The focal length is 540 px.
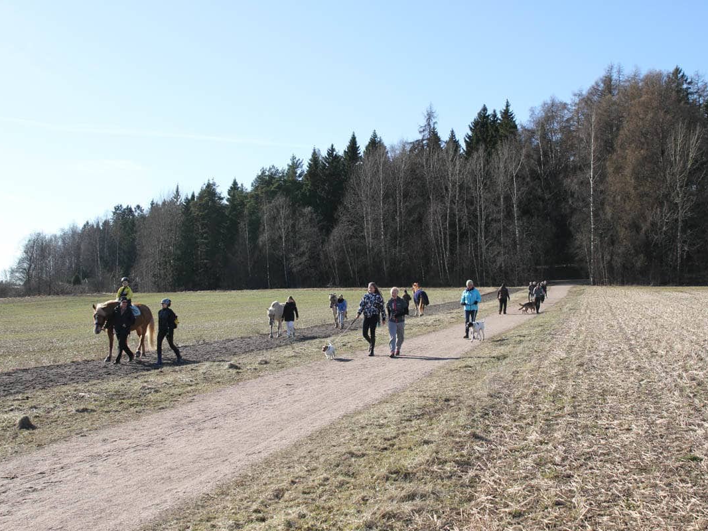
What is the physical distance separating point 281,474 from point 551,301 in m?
36.4

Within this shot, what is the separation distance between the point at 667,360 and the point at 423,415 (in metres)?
7.38

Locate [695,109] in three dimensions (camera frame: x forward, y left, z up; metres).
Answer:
(59.09, -37.73, 17.28)

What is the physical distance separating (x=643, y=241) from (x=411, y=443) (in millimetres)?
57043

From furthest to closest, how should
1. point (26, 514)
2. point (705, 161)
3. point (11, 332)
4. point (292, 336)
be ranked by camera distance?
1. point (705, 161)
2. point (11, 332)
3. point (292, 336)
4. point (26, 514)

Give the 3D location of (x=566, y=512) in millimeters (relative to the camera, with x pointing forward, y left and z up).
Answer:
(4822, -1910, -2209)

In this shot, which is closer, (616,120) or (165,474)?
(165,474)

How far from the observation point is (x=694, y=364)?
38.1 ft

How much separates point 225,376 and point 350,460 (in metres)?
7.34

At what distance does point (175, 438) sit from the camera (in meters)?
8.11

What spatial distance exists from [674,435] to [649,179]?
56.6 m

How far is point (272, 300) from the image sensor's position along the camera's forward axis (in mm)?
54195

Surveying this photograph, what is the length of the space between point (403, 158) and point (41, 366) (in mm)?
60573

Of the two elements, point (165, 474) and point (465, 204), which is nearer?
point (165, 474)

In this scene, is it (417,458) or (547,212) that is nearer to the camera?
(417,458)

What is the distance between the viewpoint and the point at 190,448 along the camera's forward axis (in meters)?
7.57

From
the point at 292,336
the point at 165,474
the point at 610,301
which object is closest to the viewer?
the point at 165,474

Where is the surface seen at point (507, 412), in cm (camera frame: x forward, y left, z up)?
(824, -235, -224)

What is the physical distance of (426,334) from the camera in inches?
835

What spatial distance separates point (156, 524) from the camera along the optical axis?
5.16 m

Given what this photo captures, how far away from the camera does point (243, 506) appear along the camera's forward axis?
17.8 ft

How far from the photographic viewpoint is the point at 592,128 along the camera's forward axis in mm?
59787

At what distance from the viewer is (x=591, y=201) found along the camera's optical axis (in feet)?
194
